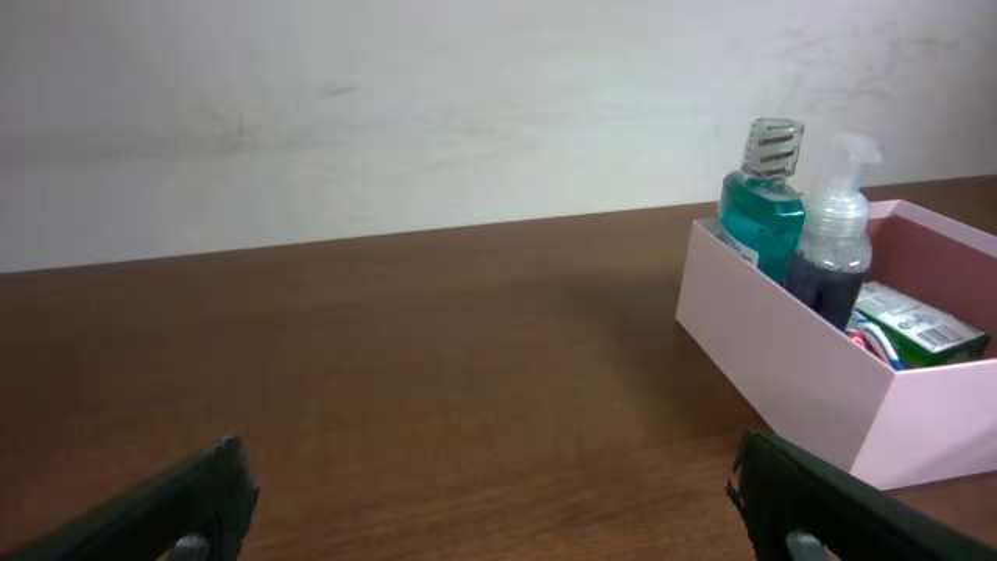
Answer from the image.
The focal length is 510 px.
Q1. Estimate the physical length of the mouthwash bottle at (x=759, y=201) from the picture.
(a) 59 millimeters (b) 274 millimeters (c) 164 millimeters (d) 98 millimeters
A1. d

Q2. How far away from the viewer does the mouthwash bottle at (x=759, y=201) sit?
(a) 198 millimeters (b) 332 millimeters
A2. b

